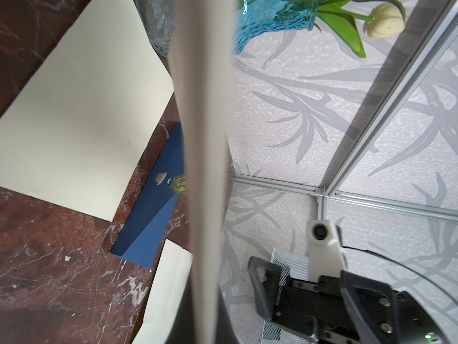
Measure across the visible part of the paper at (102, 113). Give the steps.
Actual span ≈ 14.5 cm
Endpoints: (30, 79), (150, 136)
Span in the image = √((150 - 30)² + (136 - 79)²) = 133 px
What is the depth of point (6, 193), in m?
0.143
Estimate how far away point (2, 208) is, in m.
0.142
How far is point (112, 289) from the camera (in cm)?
25.9
